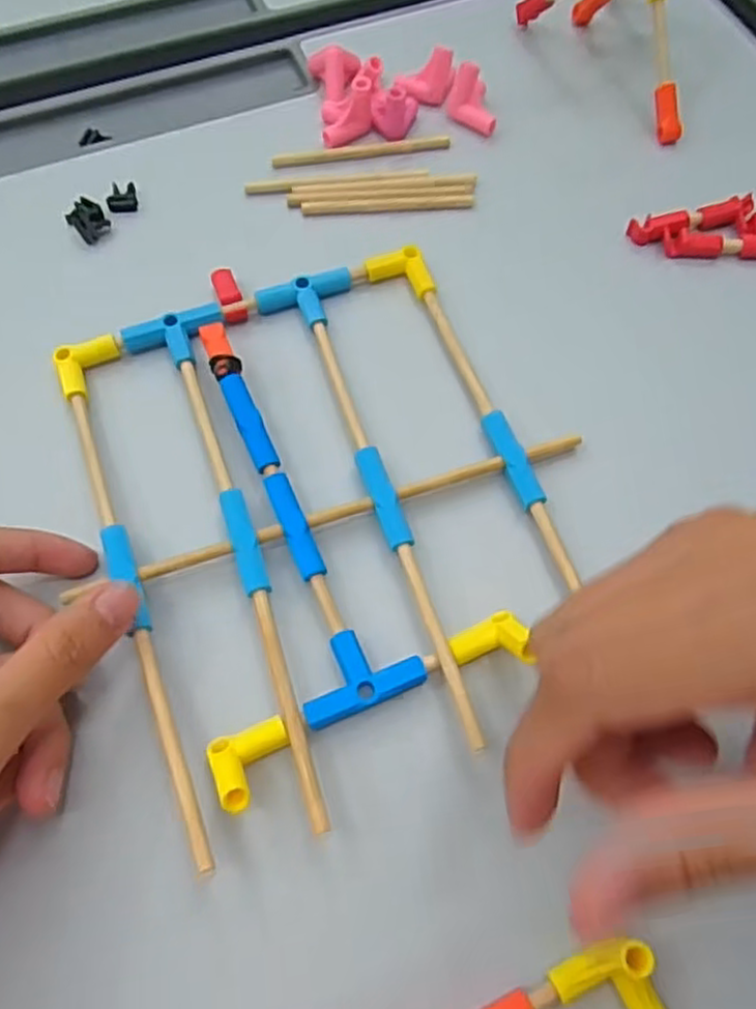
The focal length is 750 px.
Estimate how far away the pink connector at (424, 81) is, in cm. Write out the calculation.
Edges: (402, 90), (451, 50)
Physical size ≈ 3.1 cm
Size in pixels = sqrt((451 - 402)^2 + (90 - 50)^2) = 63 px
Distance = focal length * physical size / size in pixels = 750 * 3.1 / 63 = 36.9 cm
